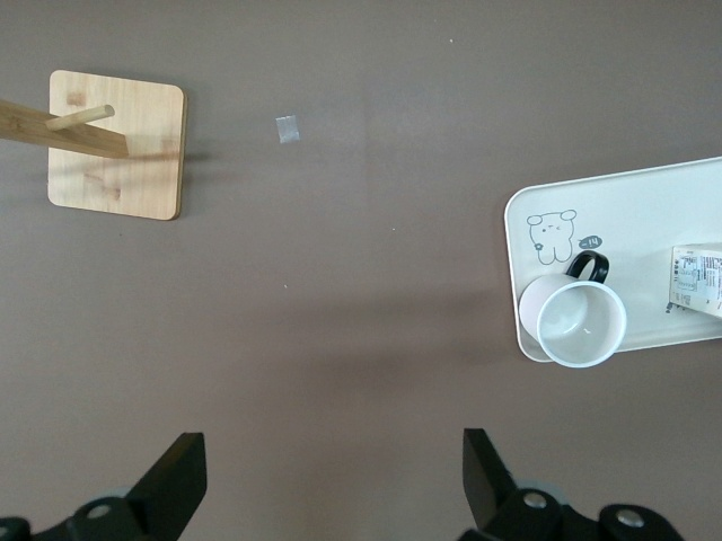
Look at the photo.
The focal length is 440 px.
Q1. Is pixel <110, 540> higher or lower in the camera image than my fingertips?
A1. lower

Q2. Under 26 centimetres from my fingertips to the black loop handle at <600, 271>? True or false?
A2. false

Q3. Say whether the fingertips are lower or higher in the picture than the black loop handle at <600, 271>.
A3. lower

